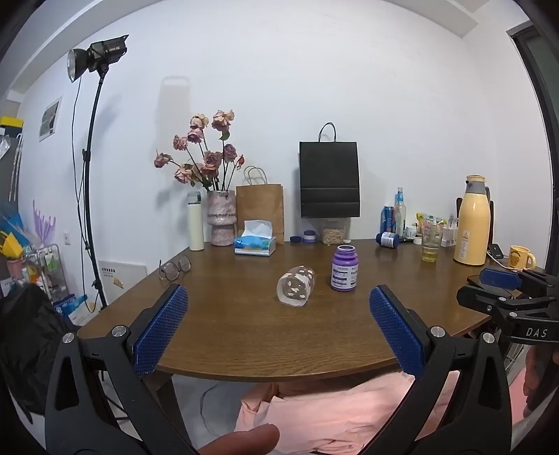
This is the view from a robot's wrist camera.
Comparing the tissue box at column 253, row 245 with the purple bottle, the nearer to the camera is the purple bottle.
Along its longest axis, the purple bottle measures 10.8 centimetres.
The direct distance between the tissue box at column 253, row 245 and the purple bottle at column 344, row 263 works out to 38.4 centimetres.
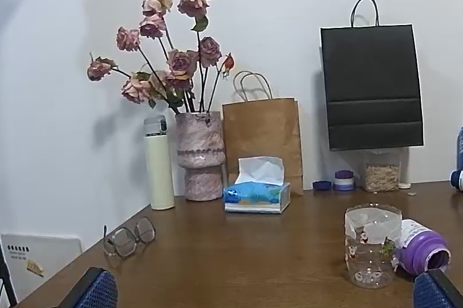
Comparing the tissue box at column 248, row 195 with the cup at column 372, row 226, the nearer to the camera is the cup.
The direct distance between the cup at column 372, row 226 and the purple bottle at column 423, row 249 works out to 7.8 centimetres.
